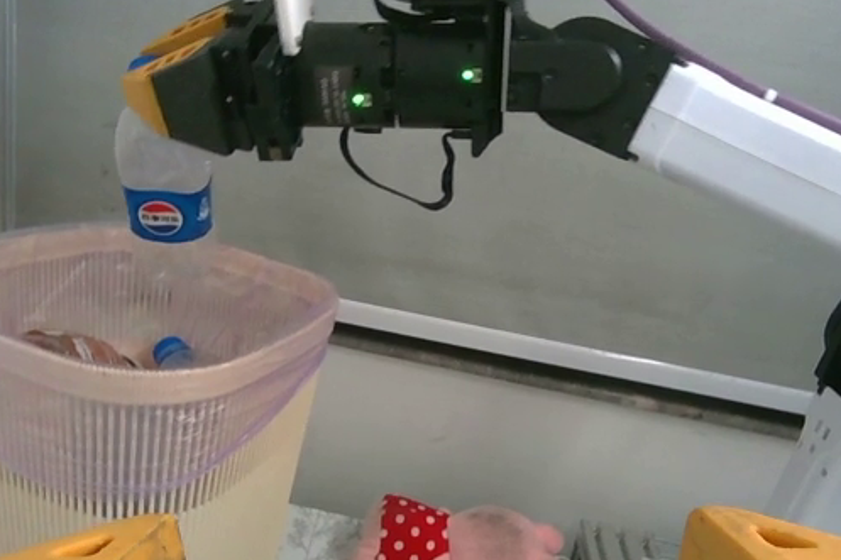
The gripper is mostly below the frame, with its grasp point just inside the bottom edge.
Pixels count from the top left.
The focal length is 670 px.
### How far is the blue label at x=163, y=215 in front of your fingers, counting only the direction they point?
369 mm in the pointing direction.

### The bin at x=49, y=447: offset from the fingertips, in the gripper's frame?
It's 208 mm left, 161 mm down and 223 mm forward in the gripper's frame.

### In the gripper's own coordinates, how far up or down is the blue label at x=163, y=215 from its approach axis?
Move 75 mm down.

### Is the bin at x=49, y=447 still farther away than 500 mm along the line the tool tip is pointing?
No.

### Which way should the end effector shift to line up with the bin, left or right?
Left, judging by the image.

